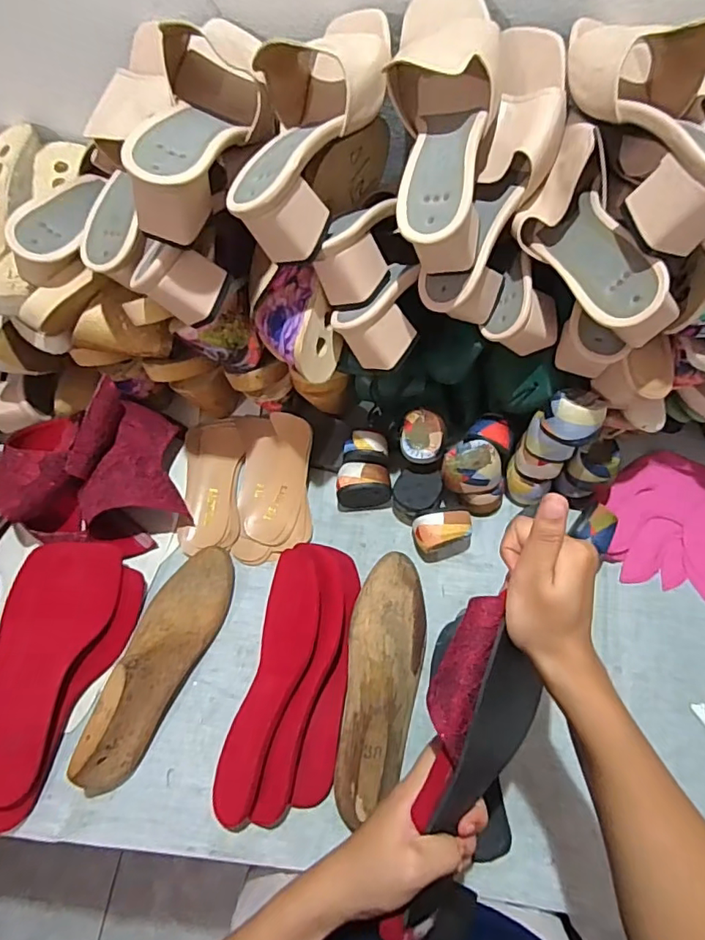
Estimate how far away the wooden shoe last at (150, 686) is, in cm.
51.3
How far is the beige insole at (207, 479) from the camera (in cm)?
62.6
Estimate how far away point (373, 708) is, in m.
0.46
